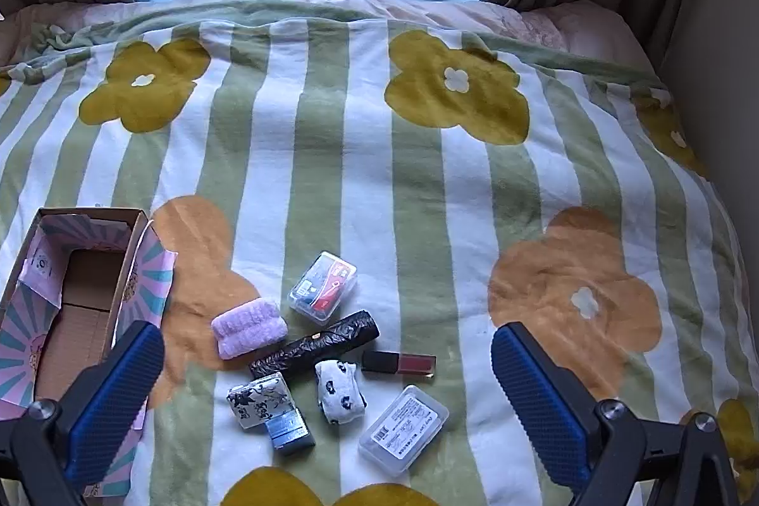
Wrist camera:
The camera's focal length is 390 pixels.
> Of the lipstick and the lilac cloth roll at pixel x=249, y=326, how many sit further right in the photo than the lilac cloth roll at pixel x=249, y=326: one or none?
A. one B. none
A
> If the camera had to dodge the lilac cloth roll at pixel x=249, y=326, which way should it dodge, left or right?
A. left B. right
B
